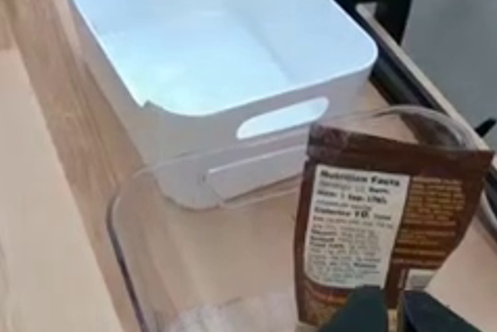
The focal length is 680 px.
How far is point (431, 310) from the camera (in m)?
0.095
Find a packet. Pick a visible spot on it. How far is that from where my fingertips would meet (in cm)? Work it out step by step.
Where the fingertips would meet: at (394, 317), depth: about 10.9 cm
Packet: at (393, 191), depth: about 29.4 cm
Ahead = object depth - fingertip depth = 29.4 - 10.9 = 18.5 cm
Right of the fingertips: about 1.7 cm
Down from the fingertips: about -2.3 cm
Total distance = sqrt(ahead^2 + right^2 + down^2) = sqrt(18.5^2 + 1.7^2 + (-2.3)^2) = 18.7 cm
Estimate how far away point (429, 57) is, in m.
2.078
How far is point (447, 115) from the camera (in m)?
0.472
